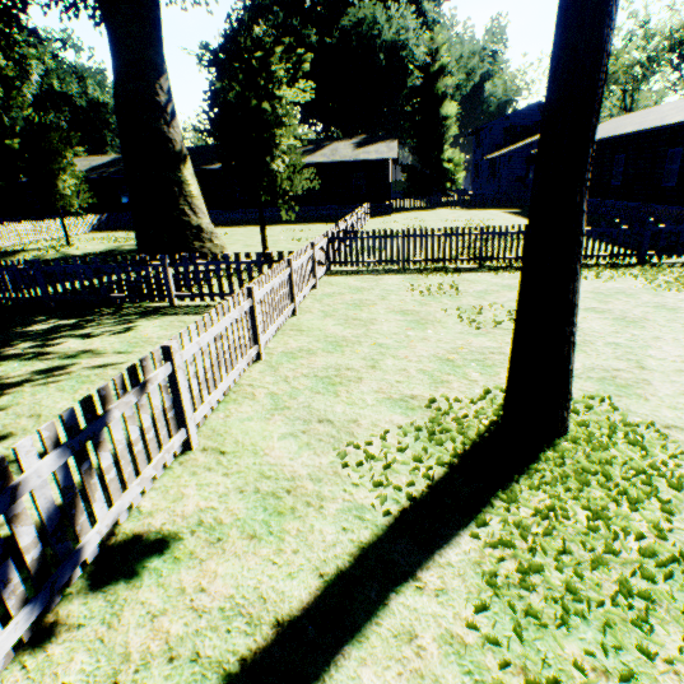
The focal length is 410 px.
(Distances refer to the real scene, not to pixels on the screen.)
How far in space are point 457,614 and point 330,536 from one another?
113 cm

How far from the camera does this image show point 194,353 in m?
4.93

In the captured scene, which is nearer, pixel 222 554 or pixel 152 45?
pixel 222 554

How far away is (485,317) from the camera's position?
8.45m

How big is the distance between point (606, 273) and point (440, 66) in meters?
34.4

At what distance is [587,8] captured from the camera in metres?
3.01

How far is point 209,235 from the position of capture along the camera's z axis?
644 inches

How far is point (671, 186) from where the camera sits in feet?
59.8

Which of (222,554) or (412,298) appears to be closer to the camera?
(222,554)

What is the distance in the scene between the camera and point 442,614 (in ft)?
9.18

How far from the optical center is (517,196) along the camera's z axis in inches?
1459

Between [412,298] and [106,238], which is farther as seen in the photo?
[106,238]

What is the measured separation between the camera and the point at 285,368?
6.67m

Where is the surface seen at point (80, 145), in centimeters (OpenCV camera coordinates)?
(-3513, -2651, 5536)

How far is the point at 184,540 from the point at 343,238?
37.1ft

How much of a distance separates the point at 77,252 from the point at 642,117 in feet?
111

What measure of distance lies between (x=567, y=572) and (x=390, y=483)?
1575 millimetres

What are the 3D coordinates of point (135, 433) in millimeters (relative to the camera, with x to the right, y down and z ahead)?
(-1905, 842, 3853)

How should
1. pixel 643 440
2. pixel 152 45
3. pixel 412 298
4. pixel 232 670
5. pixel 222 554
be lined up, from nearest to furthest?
1. pixel 232 670
2. pixel 222 554
3. pixel 643 440
4. pixel 412 298
5. pixel 152 45

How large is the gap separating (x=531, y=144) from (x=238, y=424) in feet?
135

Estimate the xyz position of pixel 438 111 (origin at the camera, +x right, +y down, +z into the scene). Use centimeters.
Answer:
(941, -2242, 3875)

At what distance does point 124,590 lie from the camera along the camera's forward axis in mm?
3149

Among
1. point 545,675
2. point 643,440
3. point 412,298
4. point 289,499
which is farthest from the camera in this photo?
point 412,298
